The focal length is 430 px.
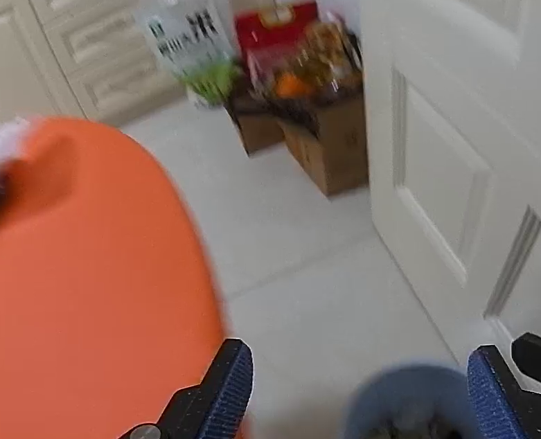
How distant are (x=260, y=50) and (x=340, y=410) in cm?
95.1

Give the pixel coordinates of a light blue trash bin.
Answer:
[357,433]

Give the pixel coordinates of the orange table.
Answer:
(30, 311)

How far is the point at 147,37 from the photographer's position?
4.637 feet

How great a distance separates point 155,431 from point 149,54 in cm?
158.5

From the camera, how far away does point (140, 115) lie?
1.636 meters

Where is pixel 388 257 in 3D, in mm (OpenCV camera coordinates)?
(288, 95, 1052)

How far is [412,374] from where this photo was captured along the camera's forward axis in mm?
688

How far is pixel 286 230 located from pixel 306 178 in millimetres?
190

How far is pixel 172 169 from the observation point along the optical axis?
1481mm

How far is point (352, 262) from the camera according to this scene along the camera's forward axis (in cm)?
107.6

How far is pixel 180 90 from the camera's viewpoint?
1607 millimetres

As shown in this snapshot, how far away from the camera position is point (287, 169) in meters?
1.336

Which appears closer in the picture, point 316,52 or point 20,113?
point 316,52

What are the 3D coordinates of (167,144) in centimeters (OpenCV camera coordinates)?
(-38.4, -27.2, 157.8)

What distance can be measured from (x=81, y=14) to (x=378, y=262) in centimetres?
124.5

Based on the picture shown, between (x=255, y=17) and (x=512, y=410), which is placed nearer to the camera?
(x=512, y=410)

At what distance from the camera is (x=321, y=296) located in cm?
104.3
